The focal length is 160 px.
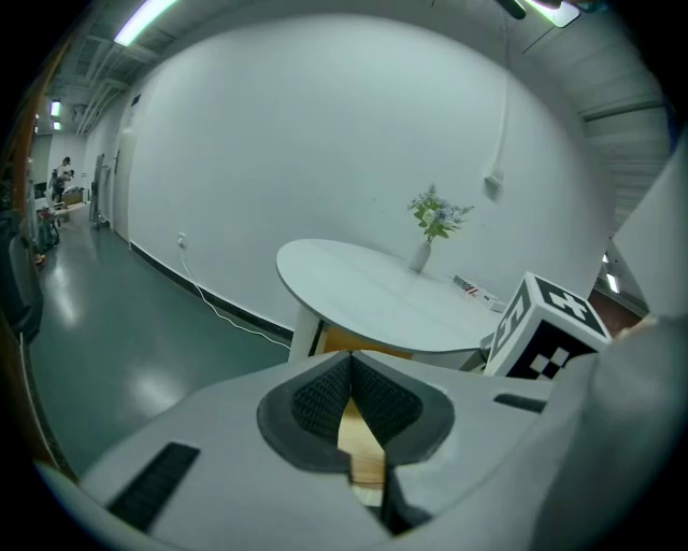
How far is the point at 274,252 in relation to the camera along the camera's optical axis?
830 millimetres

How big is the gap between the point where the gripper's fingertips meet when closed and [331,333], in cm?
29.0

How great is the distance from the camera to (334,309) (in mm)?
227

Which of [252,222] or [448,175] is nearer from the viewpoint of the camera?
[448,175]

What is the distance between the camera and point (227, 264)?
0.893m

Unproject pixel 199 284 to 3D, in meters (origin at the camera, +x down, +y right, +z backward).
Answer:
(0.082, -1.119, -0.984)

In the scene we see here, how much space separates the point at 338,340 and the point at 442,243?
66.8 centimetres

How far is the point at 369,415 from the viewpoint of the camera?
0.084m

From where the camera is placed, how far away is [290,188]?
71.3 centimetres

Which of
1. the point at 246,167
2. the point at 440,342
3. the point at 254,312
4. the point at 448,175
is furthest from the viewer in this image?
the point at 254,312

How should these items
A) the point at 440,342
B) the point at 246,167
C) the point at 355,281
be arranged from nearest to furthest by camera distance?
the point at 440,342
the point at 355,281
the point at 246,167

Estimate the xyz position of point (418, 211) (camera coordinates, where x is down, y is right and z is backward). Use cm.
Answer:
(-22.1, 25.4, -52.7)

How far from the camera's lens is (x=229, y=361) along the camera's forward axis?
29.58 inches

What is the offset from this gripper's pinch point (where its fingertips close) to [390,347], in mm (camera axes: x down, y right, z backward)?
(44, 50, -91)

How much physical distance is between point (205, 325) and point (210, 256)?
0.464 m

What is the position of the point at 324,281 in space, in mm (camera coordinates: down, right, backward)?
(14, -42, -297)

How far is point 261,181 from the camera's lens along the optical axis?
2.335ft

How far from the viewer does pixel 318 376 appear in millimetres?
74

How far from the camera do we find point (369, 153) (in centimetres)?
62.9

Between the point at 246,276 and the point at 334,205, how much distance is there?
67.5 centimetres

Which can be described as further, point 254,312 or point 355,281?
point 254,312

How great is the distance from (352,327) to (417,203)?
0.533 m

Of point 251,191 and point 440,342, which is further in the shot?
point 251,191

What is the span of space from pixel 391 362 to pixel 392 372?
1.4 centimetres

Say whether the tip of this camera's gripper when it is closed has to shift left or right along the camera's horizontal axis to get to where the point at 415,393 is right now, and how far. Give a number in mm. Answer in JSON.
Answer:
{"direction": "right", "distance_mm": 21}

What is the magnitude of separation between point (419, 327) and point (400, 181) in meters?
0.660

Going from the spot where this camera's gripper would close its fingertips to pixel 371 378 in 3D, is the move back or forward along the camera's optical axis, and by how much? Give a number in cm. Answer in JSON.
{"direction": "back", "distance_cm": 2.6}
